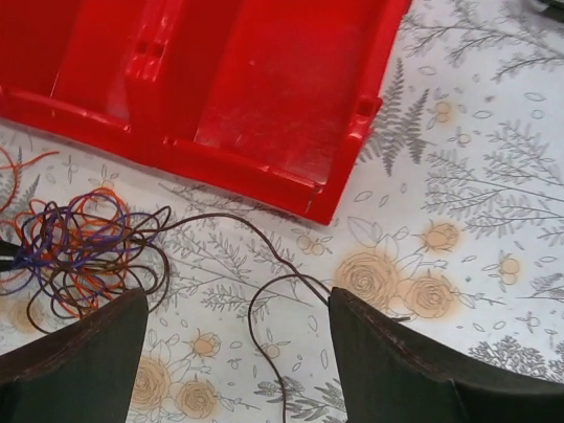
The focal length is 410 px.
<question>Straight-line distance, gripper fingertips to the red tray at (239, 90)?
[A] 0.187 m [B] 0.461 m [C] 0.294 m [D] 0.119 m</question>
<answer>A</answer>
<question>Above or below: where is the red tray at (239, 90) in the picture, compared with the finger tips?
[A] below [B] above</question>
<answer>B</answer>
